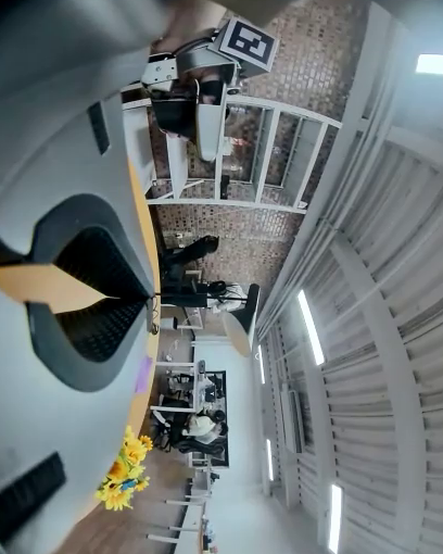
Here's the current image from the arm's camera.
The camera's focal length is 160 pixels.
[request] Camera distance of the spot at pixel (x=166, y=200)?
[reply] 1.64 meters.
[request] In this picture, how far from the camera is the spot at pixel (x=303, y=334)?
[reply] 2.94 meters.
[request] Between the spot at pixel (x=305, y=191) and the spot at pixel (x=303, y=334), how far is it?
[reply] 2.58 meters.
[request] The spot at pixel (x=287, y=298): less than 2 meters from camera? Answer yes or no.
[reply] No.
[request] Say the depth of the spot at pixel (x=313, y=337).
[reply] 1.88 meters.
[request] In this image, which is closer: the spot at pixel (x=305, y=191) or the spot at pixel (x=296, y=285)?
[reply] The spot at pixel (x=305, y=191).
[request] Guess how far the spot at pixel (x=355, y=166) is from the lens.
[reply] 1.42 meters.
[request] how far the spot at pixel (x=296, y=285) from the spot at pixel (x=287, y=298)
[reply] 0.56 meters.
